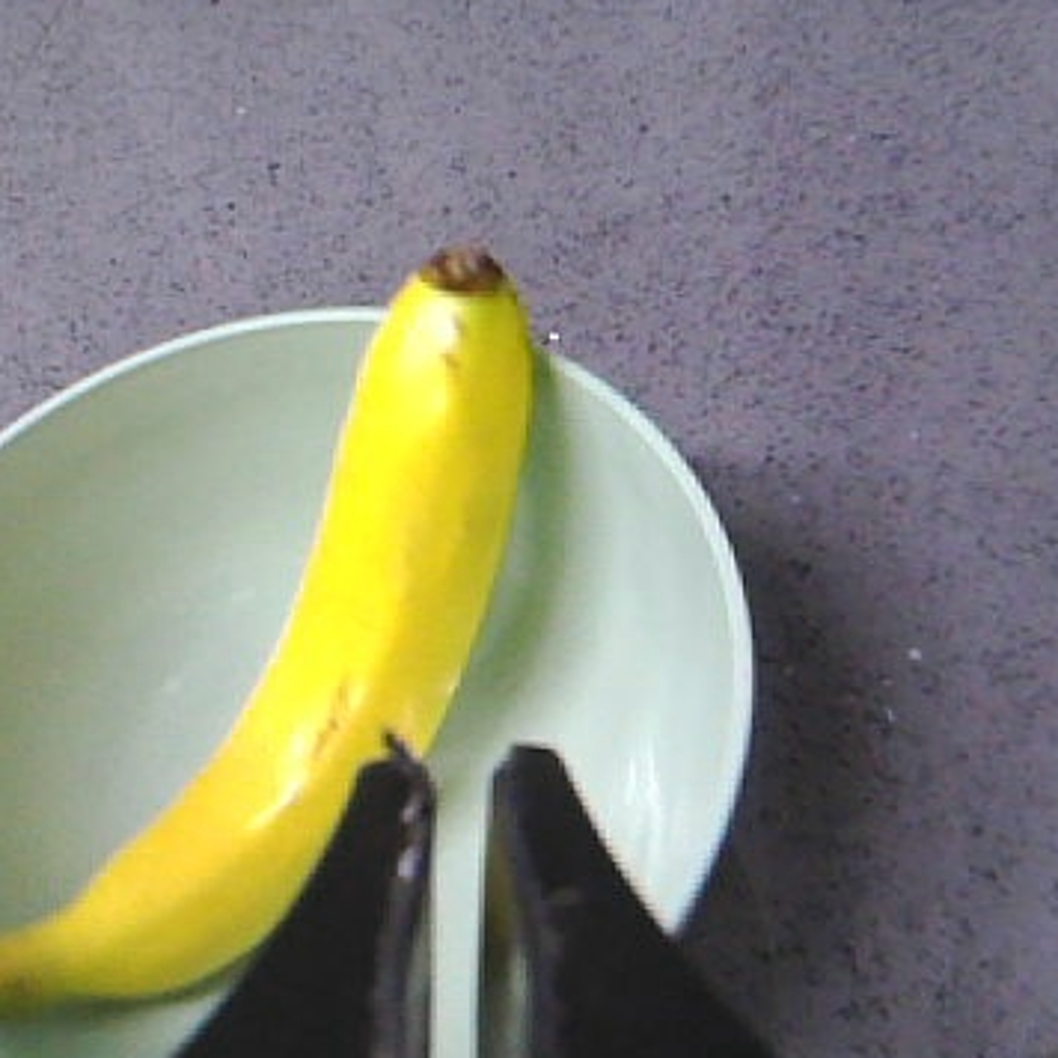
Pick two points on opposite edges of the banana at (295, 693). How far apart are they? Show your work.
True size ≈ 16.6 cm
Edges: (92, 998), (530, 343)
Apparent size = √((530 − 92)² + (998 − 343)²) = 788 px
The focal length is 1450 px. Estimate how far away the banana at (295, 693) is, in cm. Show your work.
Distance = focal length × true size ÷ apparent size = 1450 × 16.6 ÷ 788 = 30.5 cm
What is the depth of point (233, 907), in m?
0.317
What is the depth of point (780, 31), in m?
0.532
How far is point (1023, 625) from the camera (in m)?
0.365
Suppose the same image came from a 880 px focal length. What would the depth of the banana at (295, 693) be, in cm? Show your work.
Distance = focal length × true size ÷ apparent size = 880 × 16.6 ÷ 788 = 18.5 cm
